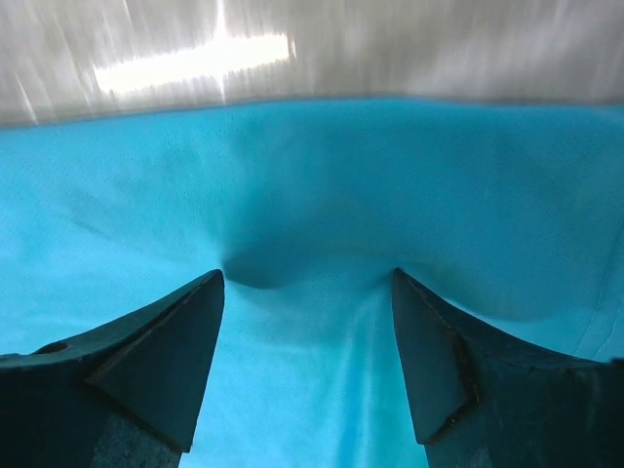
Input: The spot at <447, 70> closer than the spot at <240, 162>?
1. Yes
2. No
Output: 1
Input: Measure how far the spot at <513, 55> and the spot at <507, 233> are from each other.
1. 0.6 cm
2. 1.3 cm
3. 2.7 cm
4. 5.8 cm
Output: 4
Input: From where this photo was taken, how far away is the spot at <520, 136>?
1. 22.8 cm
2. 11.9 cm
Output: 2
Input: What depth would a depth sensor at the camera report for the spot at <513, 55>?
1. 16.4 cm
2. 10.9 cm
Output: 2
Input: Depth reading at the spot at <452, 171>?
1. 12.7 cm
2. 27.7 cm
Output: 1
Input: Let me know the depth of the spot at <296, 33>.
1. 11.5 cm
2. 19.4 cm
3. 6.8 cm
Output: 1
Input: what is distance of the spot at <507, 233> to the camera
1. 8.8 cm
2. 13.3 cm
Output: 2
